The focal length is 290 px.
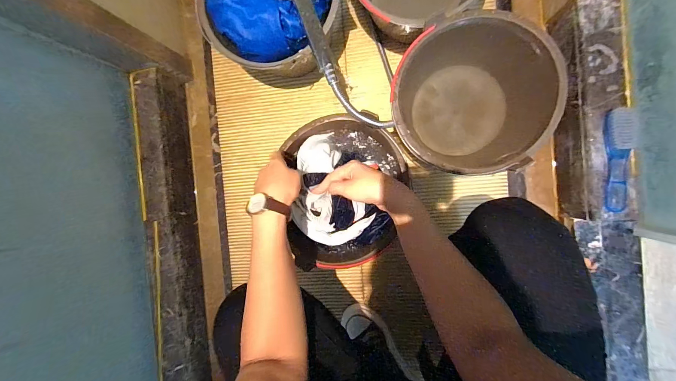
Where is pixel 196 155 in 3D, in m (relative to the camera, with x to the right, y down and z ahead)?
(-0.389, -0.095, 0.804)

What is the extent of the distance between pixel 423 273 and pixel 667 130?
51.8cm

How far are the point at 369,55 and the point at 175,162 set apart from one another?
21.87 inches

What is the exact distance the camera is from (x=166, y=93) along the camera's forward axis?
724mm

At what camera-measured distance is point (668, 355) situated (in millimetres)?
636

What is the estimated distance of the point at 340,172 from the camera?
0.451 metres

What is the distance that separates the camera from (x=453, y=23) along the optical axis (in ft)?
1.679

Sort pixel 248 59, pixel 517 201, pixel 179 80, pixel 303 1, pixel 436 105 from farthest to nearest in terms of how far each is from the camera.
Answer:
1. pixel 179 80
2. pixel 436 105
3. pixel 248 59
4. pixel 303 1
5. pixel 517 201

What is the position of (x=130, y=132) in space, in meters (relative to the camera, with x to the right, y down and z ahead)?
(-0.498, -0.139, 0.701)

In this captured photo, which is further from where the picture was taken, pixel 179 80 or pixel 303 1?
pixel 179 80

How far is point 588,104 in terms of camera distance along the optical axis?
1.837 ft

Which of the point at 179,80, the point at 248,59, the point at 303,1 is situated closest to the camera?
the point at 303,1

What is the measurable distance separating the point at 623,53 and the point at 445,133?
335 mm

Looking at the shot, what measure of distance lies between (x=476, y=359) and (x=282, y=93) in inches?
26.94

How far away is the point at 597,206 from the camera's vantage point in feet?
1.822

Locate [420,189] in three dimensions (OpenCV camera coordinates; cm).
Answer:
(19.6, -0.2, 69.8)

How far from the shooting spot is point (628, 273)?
0.636 m

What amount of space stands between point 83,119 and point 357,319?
0.738 metres

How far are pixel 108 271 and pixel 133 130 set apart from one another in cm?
32.9

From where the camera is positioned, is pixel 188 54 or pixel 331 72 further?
pixel 188 54

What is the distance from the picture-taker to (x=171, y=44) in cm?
75.1

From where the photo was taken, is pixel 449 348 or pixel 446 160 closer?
pixel 449 348

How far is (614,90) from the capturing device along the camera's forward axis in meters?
0.550
